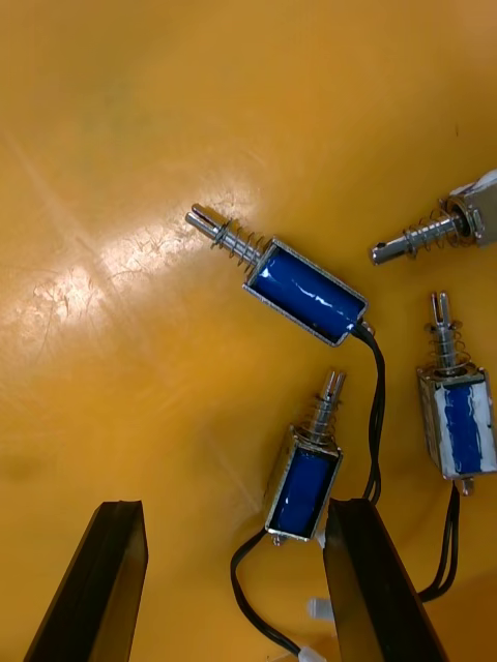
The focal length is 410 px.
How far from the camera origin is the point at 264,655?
15.0 cm

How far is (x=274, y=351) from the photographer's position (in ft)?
0.403

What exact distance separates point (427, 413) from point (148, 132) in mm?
112

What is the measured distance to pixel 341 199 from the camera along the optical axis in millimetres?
111

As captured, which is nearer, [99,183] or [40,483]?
[99,183]

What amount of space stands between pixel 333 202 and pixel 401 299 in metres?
0.034

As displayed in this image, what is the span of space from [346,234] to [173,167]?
0.052 m

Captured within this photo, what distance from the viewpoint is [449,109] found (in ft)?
0.342

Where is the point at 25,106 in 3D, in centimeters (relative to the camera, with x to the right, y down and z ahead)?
(-5.9, -6.0, 11.2)

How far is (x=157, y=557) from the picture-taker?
14.3cm

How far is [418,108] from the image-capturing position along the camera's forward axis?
105mm

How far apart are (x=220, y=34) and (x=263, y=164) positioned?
34mm

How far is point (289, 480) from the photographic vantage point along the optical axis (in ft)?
0.391

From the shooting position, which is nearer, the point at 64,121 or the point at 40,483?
the point at 64,121

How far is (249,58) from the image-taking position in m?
0.105

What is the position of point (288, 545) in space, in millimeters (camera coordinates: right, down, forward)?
(17, 77, 138)

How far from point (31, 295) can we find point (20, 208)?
0.085 ft

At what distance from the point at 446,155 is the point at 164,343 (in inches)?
3.73

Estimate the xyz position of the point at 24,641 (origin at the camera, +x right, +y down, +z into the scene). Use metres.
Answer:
(-0.083, 0.125, 0.156)

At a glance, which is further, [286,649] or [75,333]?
[286,649]

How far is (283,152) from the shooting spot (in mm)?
110
